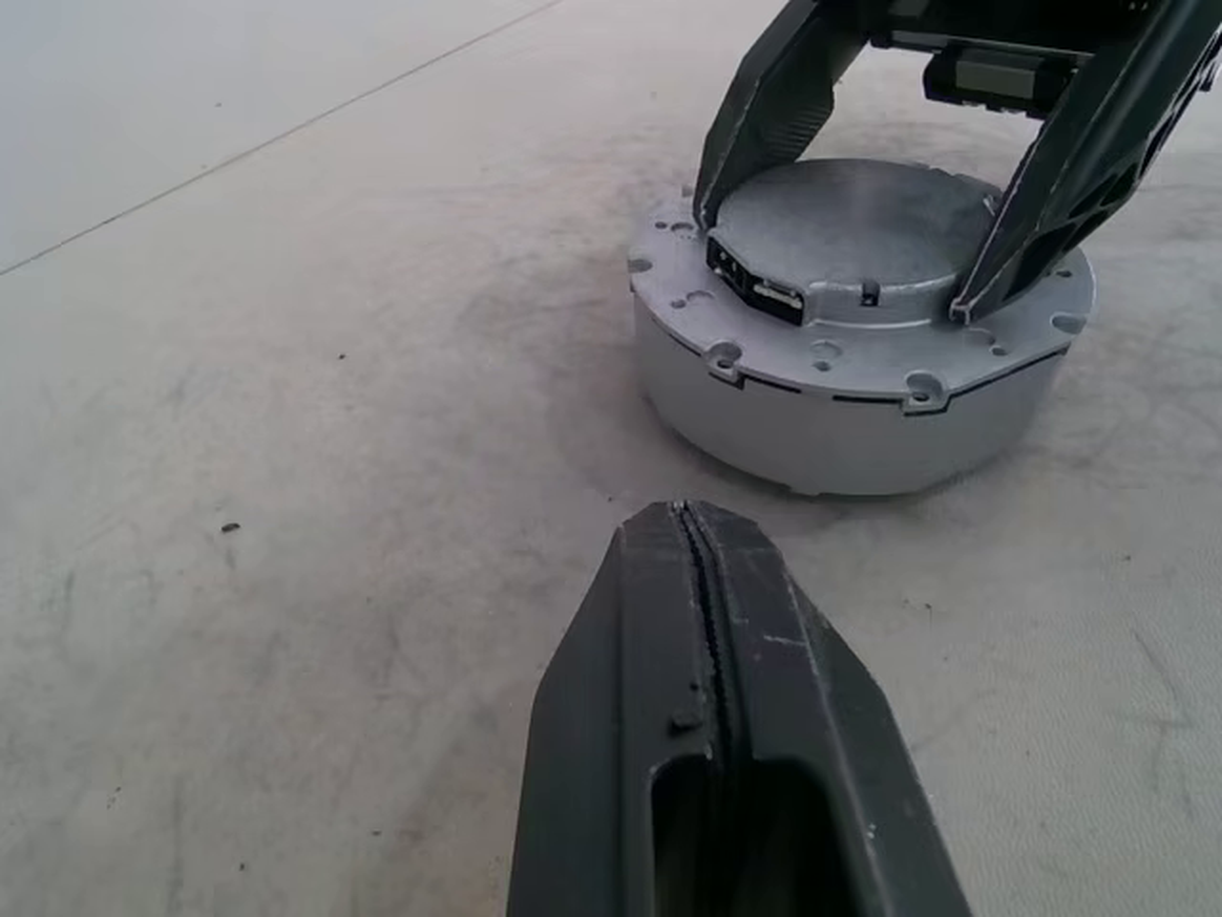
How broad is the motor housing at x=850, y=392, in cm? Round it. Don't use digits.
Eight centimetres.
